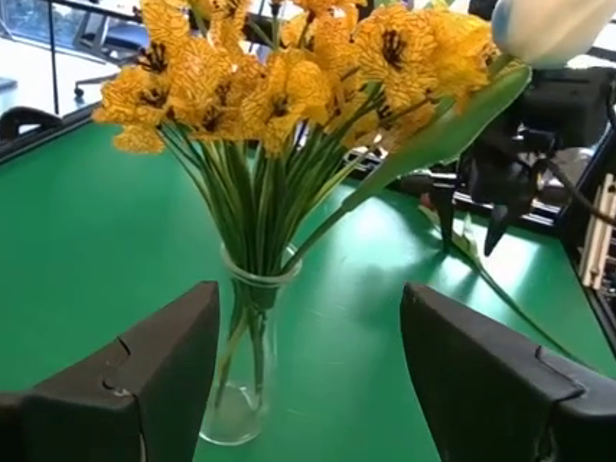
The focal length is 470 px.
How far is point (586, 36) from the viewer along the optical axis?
0.527ft

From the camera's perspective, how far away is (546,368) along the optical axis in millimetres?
70

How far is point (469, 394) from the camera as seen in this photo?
0.262ft

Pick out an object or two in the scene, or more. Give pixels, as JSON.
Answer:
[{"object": "clear vase", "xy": [245, 381]}]

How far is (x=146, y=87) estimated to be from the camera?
0.135 meters

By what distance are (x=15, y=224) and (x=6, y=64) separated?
347.1 cm

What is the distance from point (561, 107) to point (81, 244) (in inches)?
19.22

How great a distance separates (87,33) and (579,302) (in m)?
3.213

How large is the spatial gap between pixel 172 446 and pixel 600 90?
1.673ft

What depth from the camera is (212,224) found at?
1.747 ft

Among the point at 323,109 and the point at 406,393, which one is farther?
the point at 406,393

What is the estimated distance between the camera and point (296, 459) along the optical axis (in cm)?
31.6

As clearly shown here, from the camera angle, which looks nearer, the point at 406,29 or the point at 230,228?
the point at 406,29

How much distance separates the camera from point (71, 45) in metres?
3.011

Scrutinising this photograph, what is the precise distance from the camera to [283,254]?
239 millimetres

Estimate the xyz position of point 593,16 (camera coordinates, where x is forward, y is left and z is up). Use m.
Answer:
(0.156, -0.089, 0.068)

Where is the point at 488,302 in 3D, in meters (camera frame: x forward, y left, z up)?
(0.535, -0.195, -0.078)

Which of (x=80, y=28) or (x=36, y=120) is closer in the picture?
(x=36, y=120)
